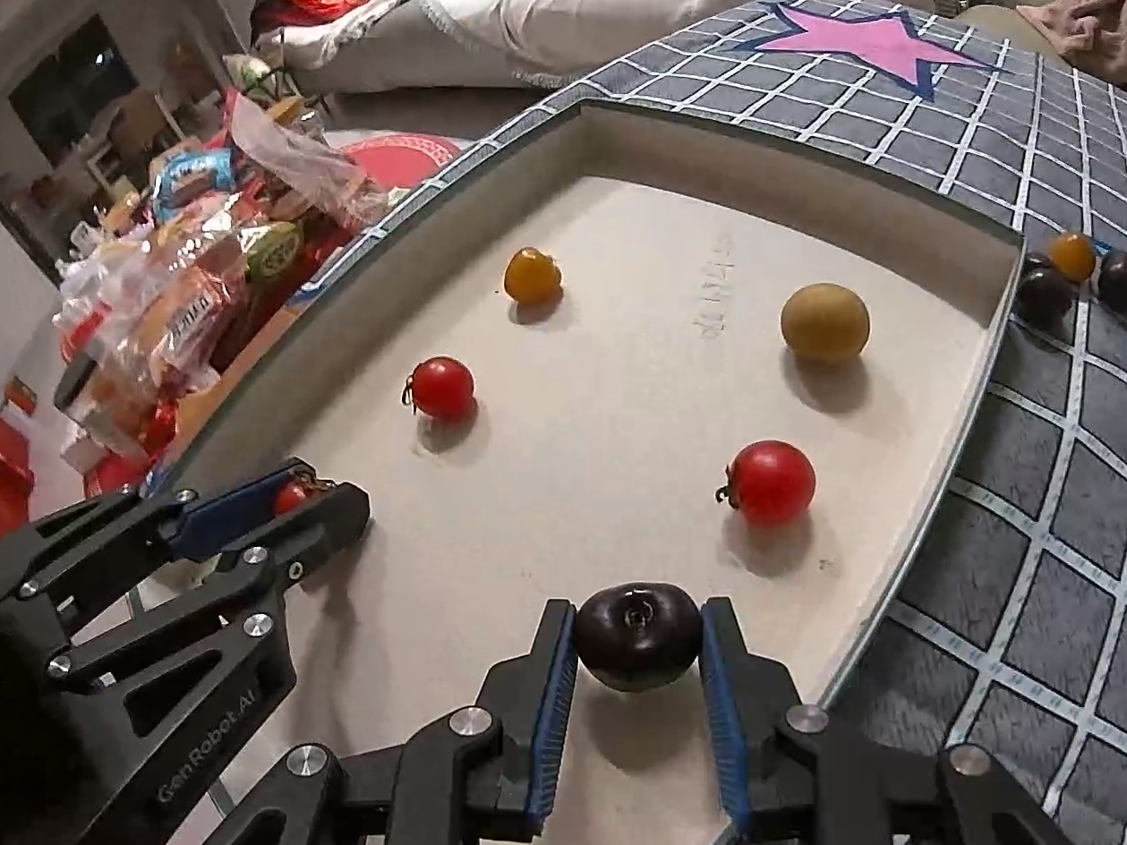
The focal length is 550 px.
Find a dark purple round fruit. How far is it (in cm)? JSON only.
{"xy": [636, 633], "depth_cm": 10.7}
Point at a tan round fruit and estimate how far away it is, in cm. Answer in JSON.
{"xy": [824, 318], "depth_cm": 14.8}
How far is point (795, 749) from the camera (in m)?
0.071
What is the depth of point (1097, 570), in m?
0.123
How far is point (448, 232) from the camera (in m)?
0.207
